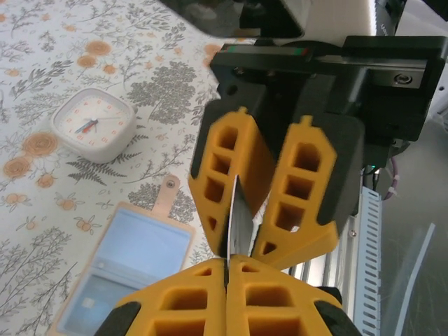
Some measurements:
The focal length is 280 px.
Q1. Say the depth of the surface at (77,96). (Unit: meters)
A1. 0.369 meters

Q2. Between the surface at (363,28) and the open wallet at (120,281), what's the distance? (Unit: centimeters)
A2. 31.3 centimeters

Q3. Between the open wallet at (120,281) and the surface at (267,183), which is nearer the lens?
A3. The surface at (267,183)

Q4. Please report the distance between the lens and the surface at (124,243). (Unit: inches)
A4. 12.6 inches

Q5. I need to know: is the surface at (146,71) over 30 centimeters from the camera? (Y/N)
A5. Y

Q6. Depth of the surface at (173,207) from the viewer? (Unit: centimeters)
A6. 36.6 centimeters

